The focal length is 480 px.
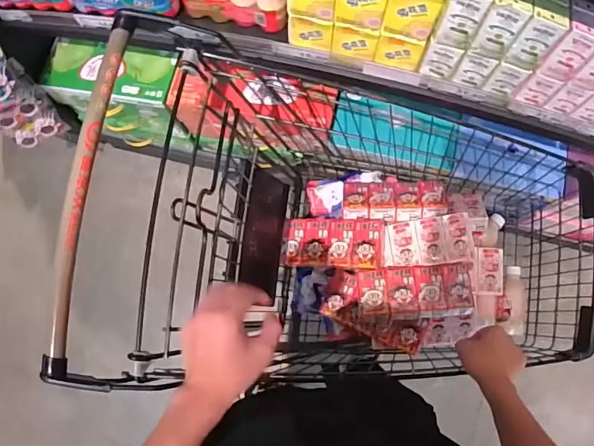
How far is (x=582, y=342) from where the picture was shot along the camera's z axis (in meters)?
0.61

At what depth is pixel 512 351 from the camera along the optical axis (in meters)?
0.56

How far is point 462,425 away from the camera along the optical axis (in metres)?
1.19

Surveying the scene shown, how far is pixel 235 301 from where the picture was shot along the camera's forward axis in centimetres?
45.7

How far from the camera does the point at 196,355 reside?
1.421 feet

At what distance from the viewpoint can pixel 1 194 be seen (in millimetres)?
1322

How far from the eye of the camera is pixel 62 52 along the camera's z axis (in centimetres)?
93.5

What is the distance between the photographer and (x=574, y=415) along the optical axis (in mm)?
1176
